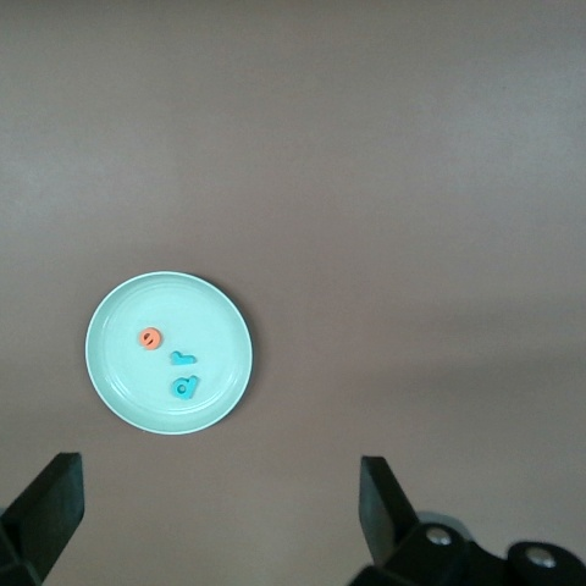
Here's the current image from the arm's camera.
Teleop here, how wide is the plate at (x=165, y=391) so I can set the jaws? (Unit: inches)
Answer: About 7.8in across.
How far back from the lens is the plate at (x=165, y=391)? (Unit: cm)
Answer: 58.4cm, roughly.
